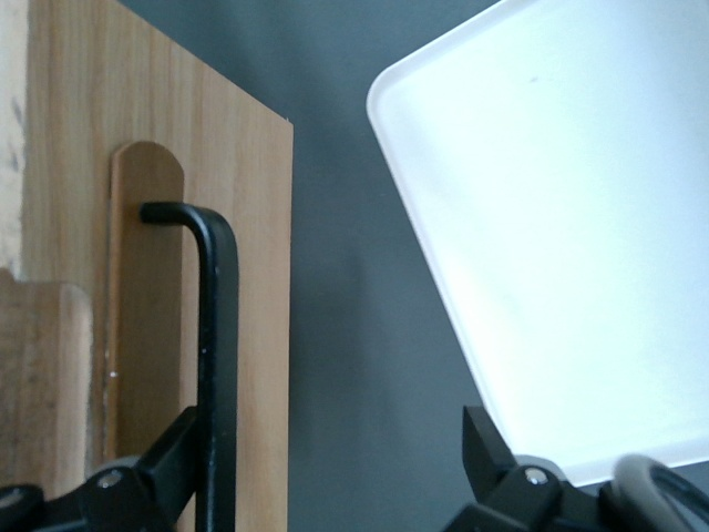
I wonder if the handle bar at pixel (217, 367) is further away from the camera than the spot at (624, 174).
no
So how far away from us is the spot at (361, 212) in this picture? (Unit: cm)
Depth: 39.8 cm.
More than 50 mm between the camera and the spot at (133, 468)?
yes
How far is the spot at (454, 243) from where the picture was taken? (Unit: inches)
It's about 14.4 in away.
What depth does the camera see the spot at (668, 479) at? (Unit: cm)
About 12.4 cm from the camera.
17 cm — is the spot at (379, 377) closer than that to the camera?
no
